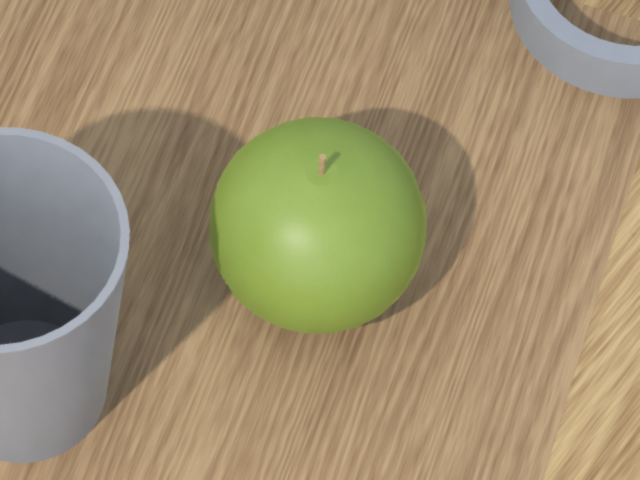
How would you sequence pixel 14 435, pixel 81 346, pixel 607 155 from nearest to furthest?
pixel 81 346, pixel 14 435, pixel 607 155

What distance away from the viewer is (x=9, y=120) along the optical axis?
857 millimetres

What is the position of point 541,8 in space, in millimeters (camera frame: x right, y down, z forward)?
(89, -93, 865)

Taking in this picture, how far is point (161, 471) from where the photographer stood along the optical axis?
78.3cm

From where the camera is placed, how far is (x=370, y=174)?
30.17 inches

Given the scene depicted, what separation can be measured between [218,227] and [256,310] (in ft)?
0.110

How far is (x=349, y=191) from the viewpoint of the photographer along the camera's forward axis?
0.761 metres

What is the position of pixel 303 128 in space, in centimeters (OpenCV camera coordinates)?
(-0.6, -4.0, 77.9)

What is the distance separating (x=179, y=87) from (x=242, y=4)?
49mm

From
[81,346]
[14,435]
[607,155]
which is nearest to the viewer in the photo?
[81,346]

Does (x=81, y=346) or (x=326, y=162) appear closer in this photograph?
(x=81, y=346)

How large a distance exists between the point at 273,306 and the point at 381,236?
4.7 cm

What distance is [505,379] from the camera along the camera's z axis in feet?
2.648

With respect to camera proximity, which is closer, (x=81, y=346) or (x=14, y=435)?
(x=81, y=346)

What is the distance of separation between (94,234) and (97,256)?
0.034 ft

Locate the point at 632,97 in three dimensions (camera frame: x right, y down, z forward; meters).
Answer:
(0.127, -0.058, 0.874)

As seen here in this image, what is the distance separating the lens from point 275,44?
0.881m

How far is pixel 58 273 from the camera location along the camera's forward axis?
2.556 ft

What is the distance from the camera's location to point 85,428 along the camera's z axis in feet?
2.561

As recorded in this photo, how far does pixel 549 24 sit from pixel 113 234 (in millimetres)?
230

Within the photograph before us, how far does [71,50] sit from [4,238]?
0.134 m

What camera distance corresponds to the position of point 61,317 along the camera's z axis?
801mm

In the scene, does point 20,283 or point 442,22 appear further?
point 442,22
